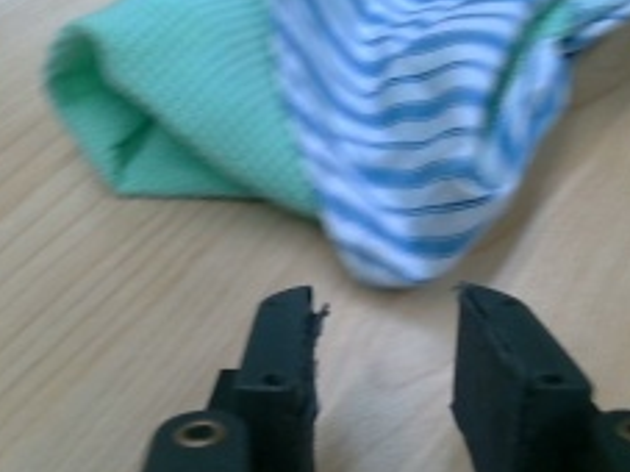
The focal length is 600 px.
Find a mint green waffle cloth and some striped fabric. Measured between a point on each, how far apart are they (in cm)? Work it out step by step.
Mint green waffle cloth: pixel (162, 93), depth ≈ 15.4 cm
Striped fabric: pixel (426, 54), depth ≈ 16.9 cm
Gap in the image plane ≈ 7.2 cm
Depth gap = 16.9 - 15.4 = 1.5 cm
Distance = √(gap in the image plane² + depth gap²) = √(7.2² + 1.5²) = 7.4 cm
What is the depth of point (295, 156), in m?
0.152
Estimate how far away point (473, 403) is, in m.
0.091
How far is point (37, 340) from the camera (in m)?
0.146
